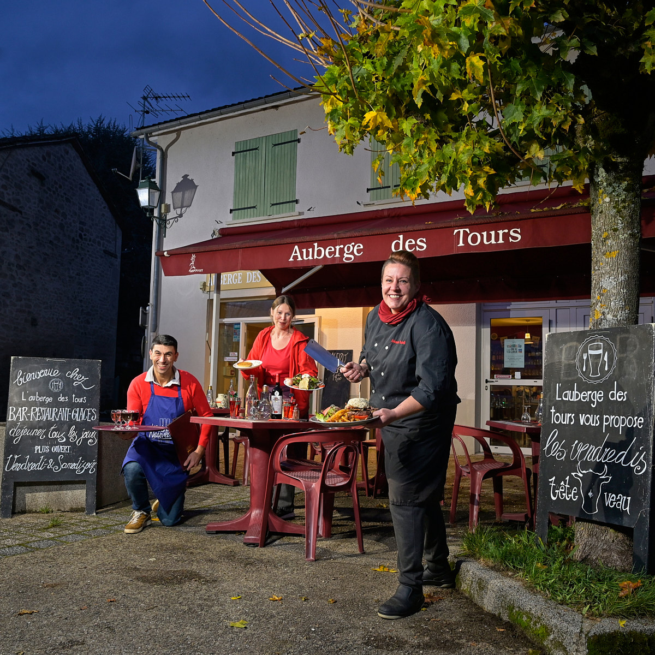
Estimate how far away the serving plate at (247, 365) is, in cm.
545.3
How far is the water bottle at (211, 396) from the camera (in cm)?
809.4
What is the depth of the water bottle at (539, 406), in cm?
627.3
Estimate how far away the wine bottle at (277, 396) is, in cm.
515.6
